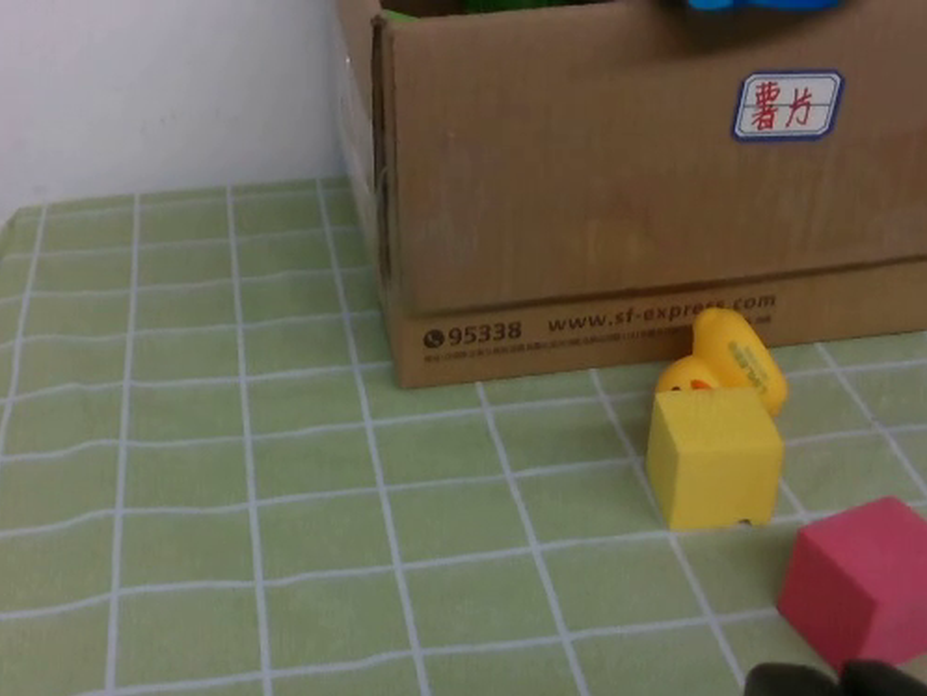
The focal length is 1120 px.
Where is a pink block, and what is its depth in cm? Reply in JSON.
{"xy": [877, 585], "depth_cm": 34.5}
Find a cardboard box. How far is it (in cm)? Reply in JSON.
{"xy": [579, 175], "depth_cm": 42.8}
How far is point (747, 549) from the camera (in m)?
0.41
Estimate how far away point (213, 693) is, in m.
0.37
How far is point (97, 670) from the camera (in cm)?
37.9
